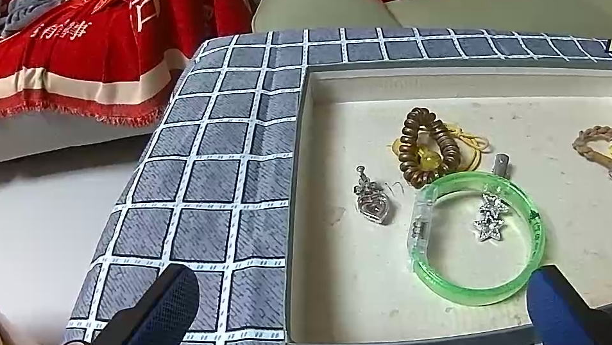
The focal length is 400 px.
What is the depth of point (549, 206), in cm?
22.4
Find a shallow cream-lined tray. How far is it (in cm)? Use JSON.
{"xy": [359, 307], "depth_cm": 18.3}
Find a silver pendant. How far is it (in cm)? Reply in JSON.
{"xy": [374, 205], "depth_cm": 22.4}
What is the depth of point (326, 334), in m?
0.172
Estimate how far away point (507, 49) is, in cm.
39.4
